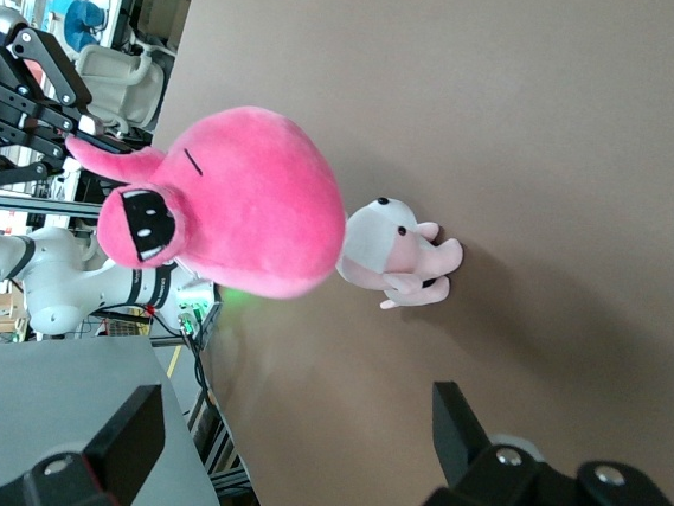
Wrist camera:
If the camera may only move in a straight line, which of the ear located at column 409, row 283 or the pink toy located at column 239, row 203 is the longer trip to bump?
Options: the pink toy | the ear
the ear
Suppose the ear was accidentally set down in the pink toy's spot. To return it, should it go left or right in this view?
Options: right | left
right
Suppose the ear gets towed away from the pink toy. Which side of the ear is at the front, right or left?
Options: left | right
right
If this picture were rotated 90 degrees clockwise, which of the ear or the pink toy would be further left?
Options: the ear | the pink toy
the ear
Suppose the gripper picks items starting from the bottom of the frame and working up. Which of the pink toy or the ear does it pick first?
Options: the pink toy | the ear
the ear
